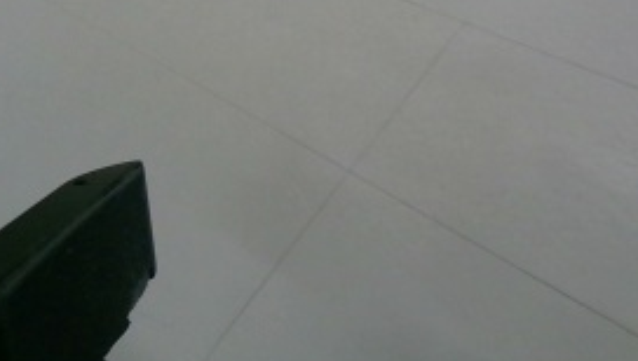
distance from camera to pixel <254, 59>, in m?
Its depth is about 0.245 m.

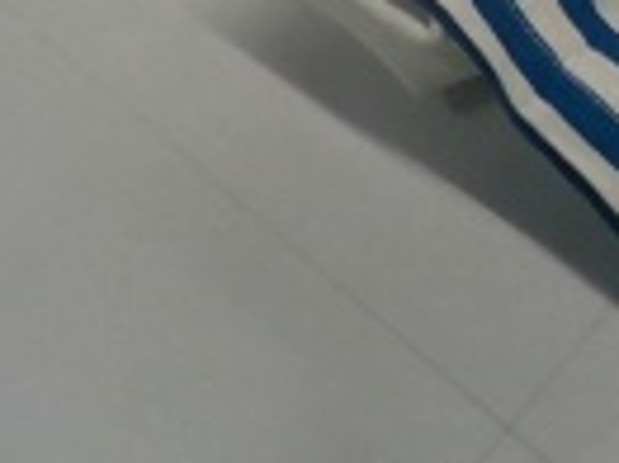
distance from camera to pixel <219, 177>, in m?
Its depth is about 0.236 m.

